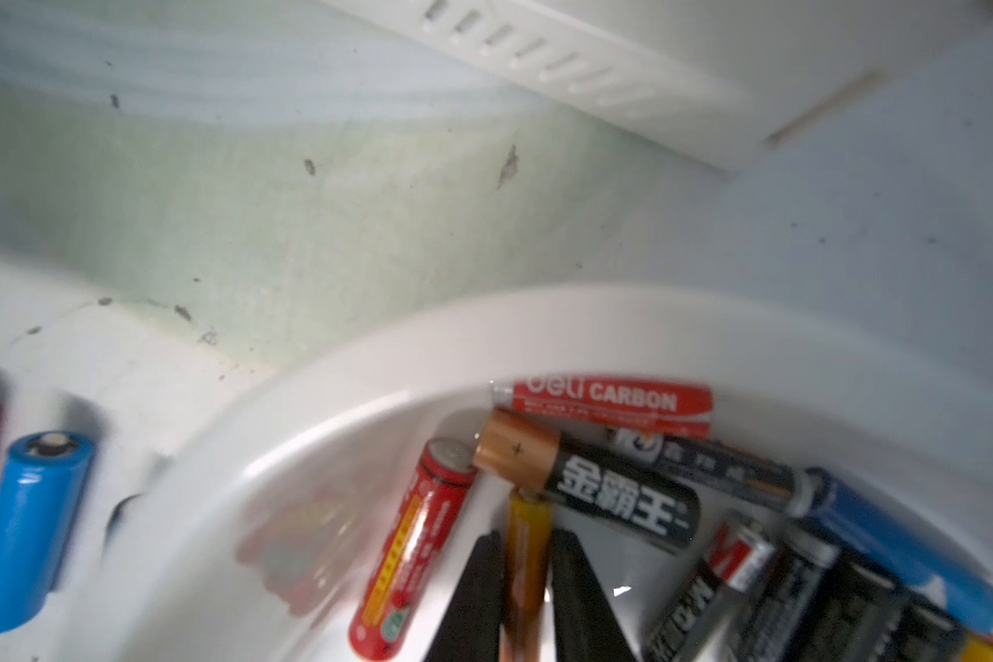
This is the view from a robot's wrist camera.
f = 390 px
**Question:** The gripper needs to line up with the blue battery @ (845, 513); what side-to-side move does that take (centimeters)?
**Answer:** right 7.1 cm

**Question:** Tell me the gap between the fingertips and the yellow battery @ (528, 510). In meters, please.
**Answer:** 0.020 m

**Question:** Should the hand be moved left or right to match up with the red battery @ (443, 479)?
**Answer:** left

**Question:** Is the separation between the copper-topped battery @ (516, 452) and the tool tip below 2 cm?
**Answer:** no

